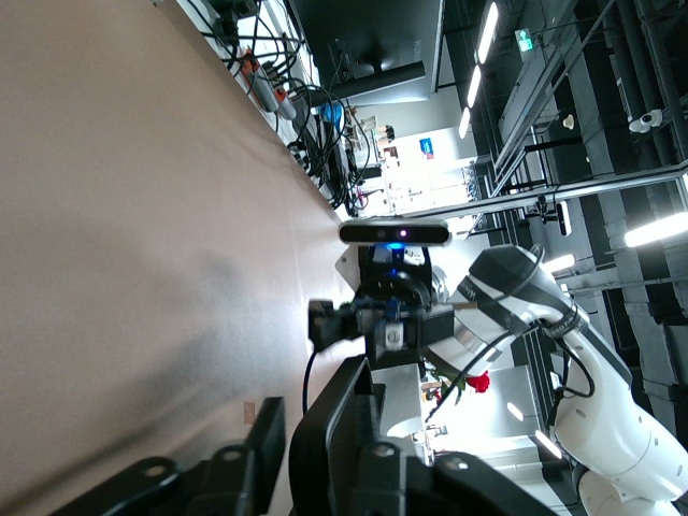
I want to know how far the spot at pixel (188, 288) is from the spot at pixel (313, 134). Measure in cm. Return JSON.
Answer:
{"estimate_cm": 77.2}
Tell me how far into the scene the spot at pixel (154, 223) sits, measured from the camera. Measure in cm. Return JSON.
Answer:
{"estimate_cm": 34.1}
Taking the spot at pixel (190, 317) as the closer one, how much farther is the spot at pixel (294, 397)? Measure in cm. Return JSON.
Answer:
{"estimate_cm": 25.2}
How far from the camera would you say the spot at pixel (56, 248) is? Measure in cm. Return JSON.
Answer:
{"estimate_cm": 23.9}
Which is more close to camera, the spot at pixel (315, 443) or the spot at pixel (188, 288)? Return JSON.
Answer:
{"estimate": "spot at pixel (315, 443)"}
Depth of the spot at pixel (313, 134) from the viewer? Measure in cm. Return JSON.
Answer:
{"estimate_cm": 106.4}
